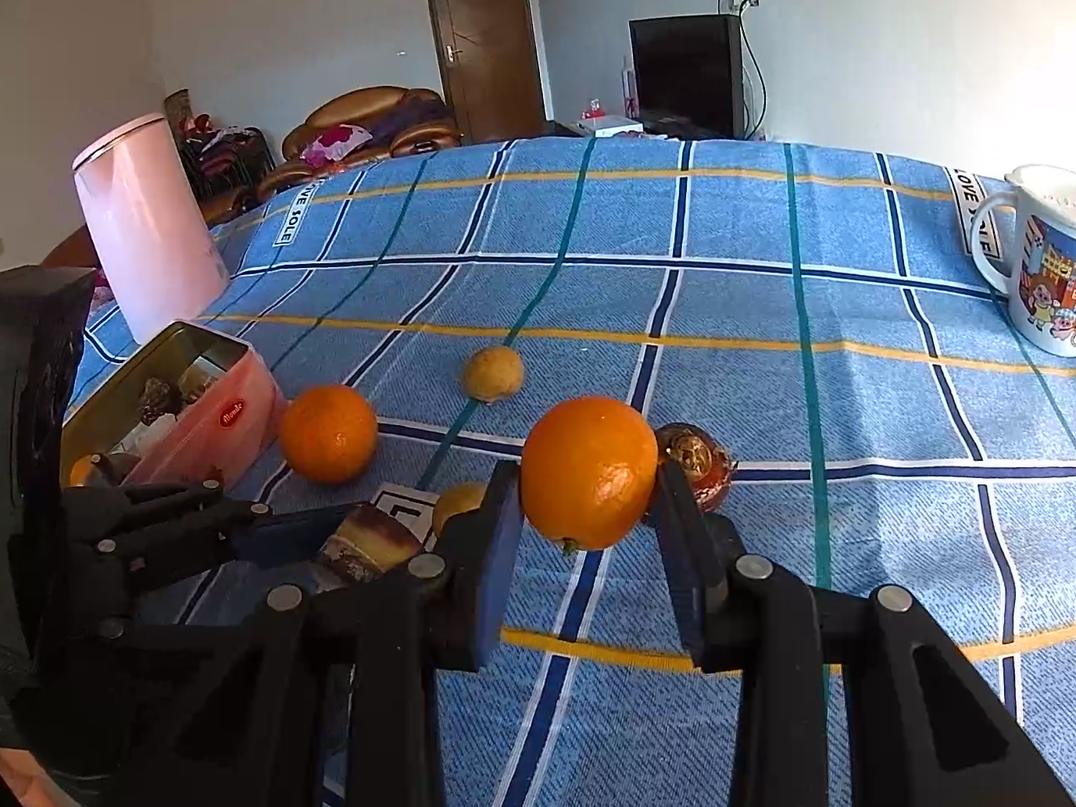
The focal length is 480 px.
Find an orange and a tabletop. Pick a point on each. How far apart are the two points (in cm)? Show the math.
Orange: pixel (590, 472), depth ≈ 10.4 cm
Tabletop: pixel (891, 437), depth ≈ 16.9 cm
Offset across the image ≈ 12.7 cm
Depth offset = 16.9 - 10.4 = 6.5 cm
Straight-line distance = √(offset across the image² + depth offset²) = √(12.7² + 6.5²) = 14.3 cm
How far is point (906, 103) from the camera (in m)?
0.860
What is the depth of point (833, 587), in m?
0.126
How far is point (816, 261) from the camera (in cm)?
27.8
